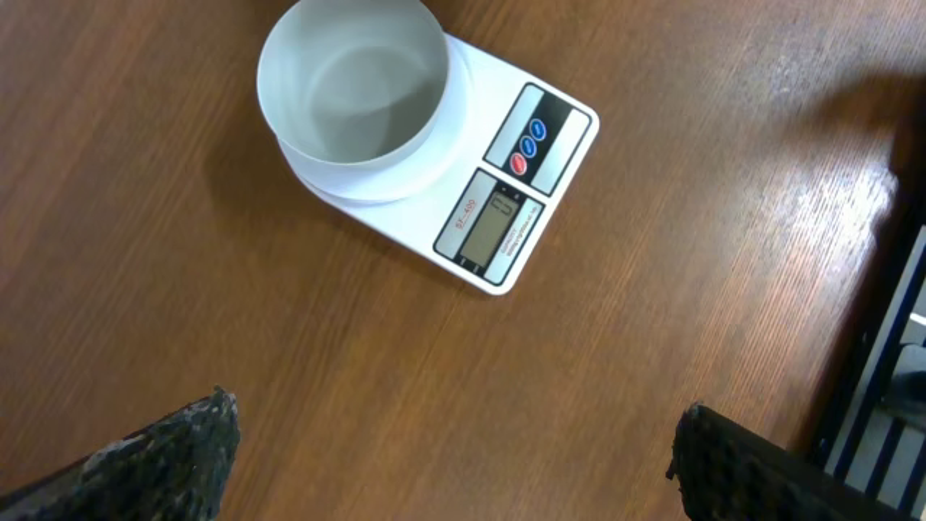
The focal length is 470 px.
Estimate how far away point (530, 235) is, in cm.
33.3
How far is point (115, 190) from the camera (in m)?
0.380
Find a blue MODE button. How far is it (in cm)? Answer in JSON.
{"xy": [538, 129], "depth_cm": 33.8}
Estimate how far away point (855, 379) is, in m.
0.304
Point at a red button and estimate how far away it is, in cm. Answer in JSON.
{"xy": [518, 164], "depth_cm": 33.6}
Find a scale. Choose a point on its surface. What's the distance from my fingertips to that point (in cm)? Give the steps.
Where the fingertips would meet: pixel (459, 427), depth ≈ 9.5 cm
Scale: pixel (465, 200), depth ≈ 33.2 cm
Forward = object depth - fingertip depth = 33.2 - 9.5 = 23.7 cm
Right of the fingertips ≈ 0.2 cm
Down from the fingertips ≈ -7.7 cm
Total distance = √(forward² + right² + down²) = √(23.7² + 0.2² + (-7.7)²) = 24.9 cm
